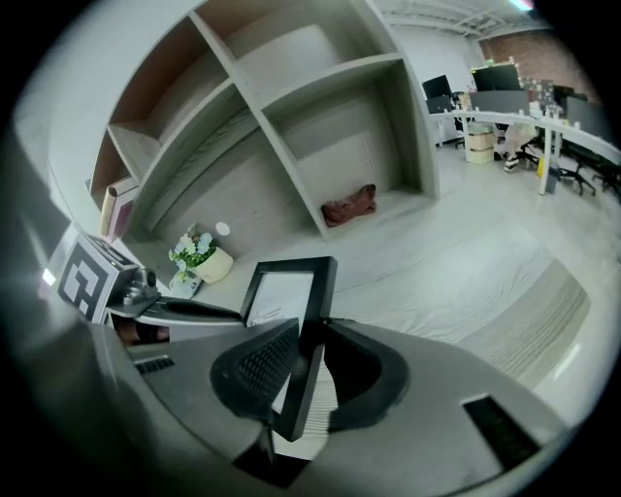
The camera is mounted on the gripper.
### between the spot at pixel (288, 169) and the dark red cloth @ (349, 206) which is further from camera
The dark red cloth @ (349, 206)

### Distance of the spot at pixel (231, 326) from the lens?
12.3 cm

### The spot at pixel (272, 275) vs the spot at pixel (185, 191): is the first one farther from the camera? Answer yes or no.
No

